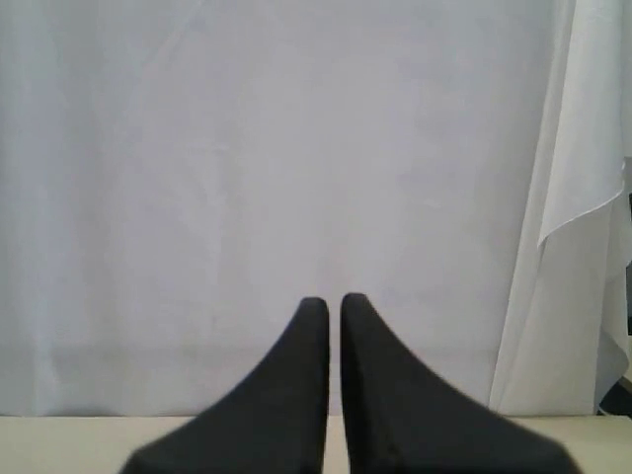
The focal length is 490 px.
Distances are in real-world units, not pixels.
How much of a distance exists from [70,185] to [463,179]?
573 mm

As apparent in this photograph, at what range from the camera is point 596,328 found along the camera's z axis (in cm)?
79.6

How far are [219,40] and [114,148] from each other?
0.697 feet

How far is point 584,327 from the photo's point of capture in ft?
2.602

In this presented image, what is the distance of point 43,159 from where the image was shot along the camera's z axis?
0.692 m

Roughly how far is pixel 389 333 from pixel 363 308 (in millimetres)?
15

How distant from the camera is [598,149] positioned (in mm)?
674

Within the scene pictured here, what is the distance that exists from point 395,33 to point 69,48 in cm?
44.4

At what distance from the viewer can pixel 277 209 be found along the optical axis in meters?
0.724

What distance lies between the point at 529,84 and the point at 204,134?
1.548 ft

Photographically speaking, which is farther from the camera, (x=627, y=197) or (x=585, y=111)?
(x=627, y=197)

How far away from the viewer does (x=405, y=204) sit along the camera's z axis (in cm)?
73.3

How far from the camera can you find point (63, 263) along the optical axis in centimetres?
72.6

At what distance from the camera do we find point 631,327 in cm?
86.5

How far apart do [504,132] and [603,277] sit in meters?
0.292

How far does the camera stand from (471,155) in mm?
724

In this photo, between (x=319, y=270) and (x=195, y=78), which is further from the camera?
(x=319, y=270)

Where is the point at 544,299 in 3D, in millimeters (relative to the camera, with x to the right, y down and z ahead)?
(364, 129, 777)

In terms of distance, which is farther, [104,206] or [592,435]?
[592,435]

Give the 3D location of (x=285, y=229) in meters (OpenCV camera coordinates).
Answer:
(-0.044, 0.017, 0.731)

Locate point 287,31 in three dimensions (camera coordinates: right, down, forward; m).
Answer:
(-0.037, -0.258, 0.672)
